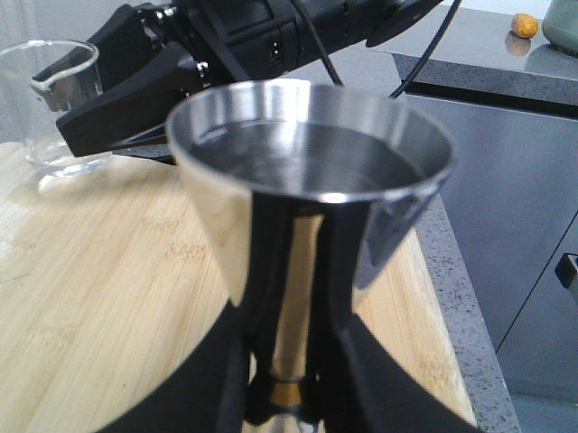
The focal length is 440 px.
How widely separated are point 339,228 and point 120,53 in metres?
0.248

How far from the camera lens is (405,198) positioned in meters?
0.063

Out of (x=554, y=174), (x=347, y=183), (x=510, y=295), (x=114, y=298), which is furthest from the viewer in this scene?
(x=510, y=295)

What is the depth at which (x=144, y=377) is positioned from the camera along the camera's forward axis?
0.172 m

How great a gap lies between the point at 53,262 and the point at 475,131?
2.305 ft

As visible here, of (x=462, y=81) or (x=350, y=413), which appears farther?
(x=462, y=81)

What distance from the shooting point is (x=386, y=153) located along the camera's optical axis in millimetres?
96

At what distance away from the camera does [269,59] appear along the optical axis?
26.5cm

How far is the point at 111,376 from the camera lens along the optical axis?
0.561 ft

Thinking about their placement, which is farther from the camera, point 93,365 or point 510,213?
point 510,213

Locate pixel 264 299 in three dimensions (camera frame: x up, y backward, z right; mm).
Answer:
(-17, -73, -4)

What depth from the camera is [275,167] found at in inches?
3.76

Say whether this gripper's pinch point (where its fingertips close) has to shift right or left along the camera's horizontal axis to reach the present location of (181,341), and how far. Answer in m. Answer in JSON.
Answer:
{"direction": "left", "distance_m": 0.044}

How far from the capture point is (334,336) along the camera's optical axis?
0.081 meters

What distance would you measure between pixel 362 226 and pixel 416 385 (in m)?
0.028

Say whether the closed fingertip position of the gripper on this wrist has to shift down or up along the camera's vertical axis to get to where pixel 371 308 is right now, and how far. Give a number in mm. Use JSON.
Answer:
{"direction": "down", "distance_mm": 20}

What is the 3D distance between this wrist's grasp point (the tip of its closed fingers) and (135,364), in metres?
0.091

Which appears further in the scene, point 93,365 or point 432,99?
point 432,99

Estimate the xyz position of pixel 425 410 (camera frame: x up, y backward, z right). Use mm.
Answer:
(-31, -65, 20)

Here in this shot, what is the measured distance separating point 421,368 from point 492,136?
661mm

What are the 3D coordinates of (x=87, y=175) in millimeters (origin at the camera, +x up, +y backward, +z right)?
(14, -282, -127)

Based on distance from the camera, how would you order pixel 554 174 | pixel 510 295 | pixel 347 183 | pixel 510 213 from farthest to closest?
pixel 510 295 → pixel 510 213 → pixel 554 174 → pixel 347 183

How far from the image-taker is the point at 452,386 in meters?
0.184

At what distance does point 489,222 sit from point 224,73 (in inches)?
29.59

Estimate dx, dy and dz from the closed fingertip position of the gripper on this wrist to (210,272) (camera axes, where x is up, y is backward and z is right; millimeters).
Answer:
(-4, -105, -39)

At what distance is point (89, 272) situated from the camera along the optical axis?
213mm

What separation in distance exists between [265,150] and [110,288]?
14.5 cm
